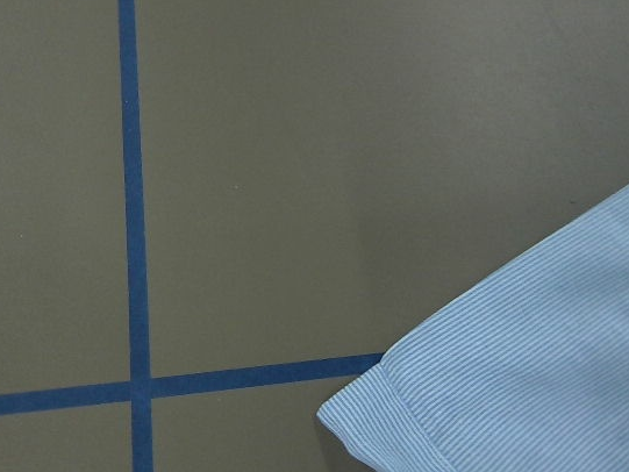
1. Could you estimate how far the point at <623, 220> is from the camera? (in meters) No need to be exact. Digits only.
0.33
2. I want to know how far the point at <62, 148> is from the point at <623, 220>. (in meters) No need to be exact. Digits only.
0.33
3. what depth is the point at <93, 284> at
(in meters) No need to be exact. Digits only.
0.28
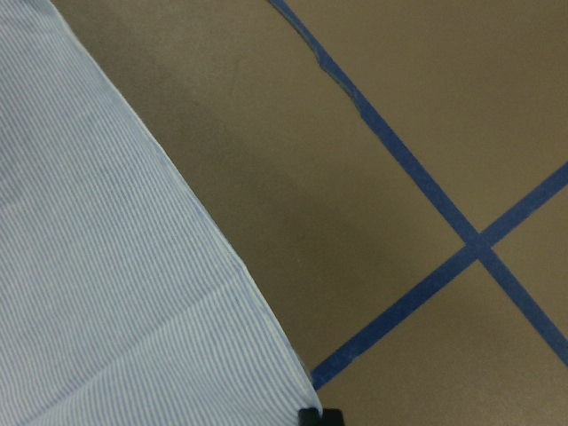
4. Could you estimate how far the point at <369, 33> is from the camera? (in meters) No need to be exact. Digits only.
0.26
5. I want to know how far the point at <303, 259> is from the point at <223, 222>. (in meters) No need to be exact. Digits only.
0.05
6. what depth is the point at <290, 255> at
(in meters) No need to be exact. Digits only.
0.23
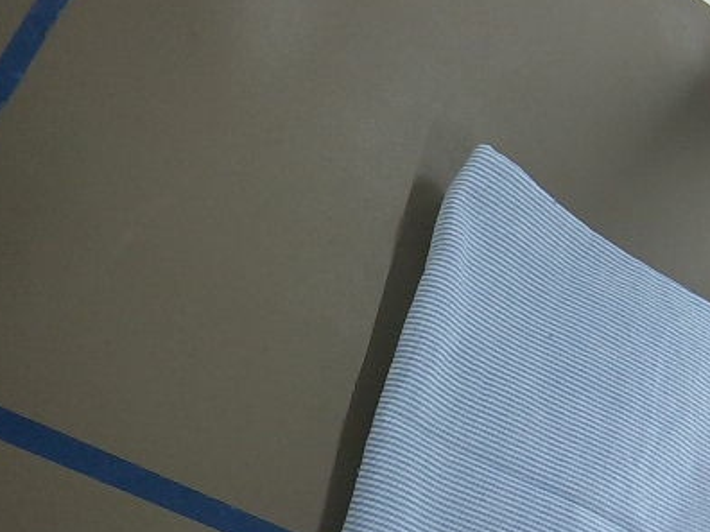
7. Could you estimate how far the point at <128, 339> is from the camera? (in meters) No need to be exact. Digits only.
0.30
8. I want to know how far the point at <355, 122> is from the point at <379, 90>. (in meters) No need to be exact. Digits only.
0.02
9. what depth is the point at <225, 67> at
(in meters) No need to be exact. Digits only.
0.35
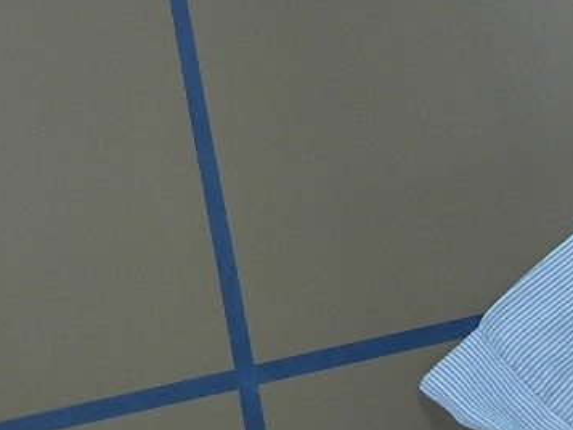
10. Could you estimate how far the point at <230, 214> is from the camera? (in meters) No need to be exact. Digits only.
0.40
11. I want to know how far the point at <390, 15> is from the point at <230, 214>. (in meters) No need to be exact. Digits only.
0.15
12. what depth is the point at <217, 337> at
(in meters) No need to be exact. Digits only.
0.39
